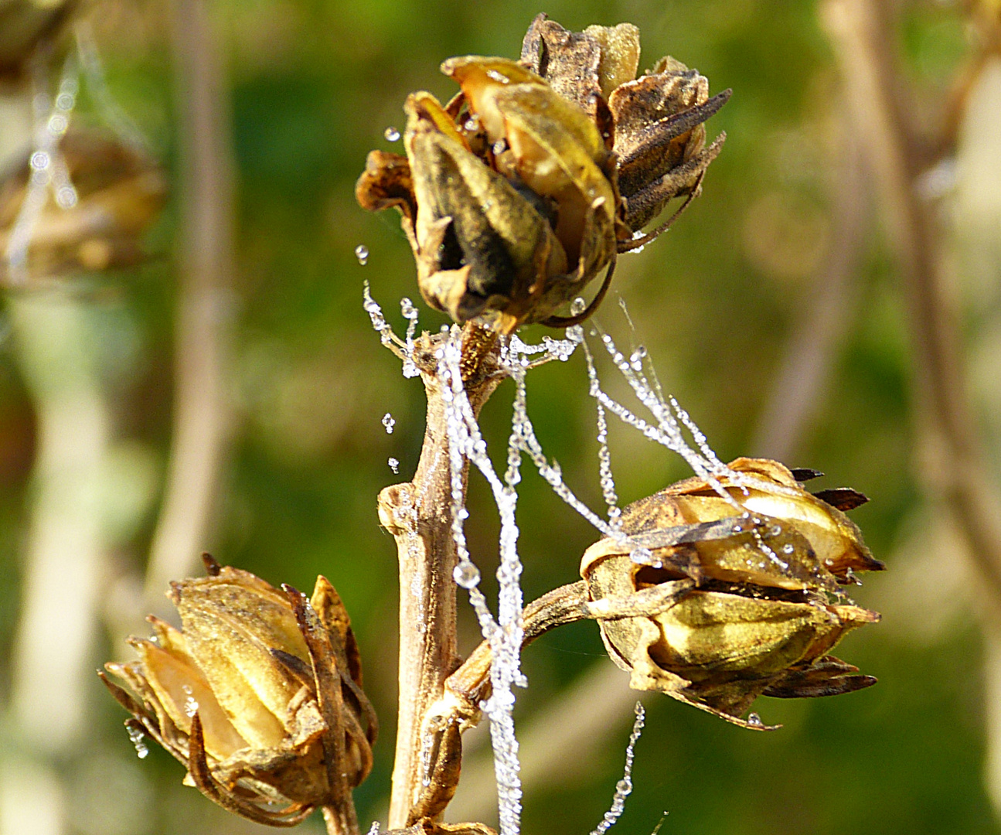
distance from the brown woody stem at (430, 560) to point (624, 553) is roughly 14 millimetres
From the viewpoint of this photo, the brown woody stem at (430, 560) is 113 millimetres away.
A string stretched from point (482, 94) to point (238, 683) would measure 45 millimetres.
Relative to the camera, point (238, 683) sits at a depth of 117 millimetres.
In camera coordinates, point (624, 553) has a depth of 107 millimetres.
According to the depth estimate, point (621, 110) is 105 millimetres from the camera.
